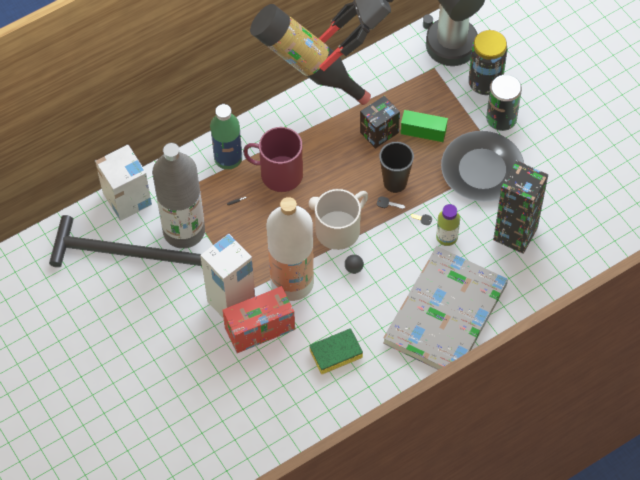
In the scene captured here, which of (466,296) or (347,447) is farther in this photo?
(466,296)

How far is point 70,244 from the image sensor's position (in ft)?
11.71

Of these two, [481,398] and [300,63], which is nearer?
[481,398]

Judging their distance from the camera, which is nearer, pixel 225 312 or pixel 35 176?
pixel 225 312

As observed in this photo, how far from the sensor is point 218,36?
4.07m

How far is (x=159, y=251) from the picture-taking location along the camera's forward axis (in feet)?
11.66

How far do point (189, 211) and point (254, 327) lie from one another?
269 mm

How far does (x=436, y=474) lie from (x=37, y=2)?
76.89 inches

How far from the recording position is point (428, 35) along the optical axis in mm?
3798

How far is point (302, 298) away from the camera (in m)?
3.53

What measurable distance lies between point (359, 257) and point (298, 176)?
229 millimetres

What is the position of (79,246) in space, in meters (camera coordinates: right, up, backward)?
(-0.491, -0.013, -3.568)

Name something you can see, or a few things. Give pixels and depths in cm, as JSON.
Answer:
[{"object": "bottle", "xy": [303, 51], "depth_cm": 353.5}, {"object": "ball", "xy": [354, 264], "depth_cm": 352.2}]

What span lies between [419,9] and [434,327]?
129.2 cm

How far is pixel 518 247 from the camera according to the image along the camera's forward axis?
3.56 m

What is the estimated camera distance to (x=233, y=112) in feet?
14.35

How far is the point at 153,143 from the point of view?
4.27m

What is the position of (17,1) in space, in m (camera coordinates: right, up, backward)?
(-0.812, 0.640, -4.687)
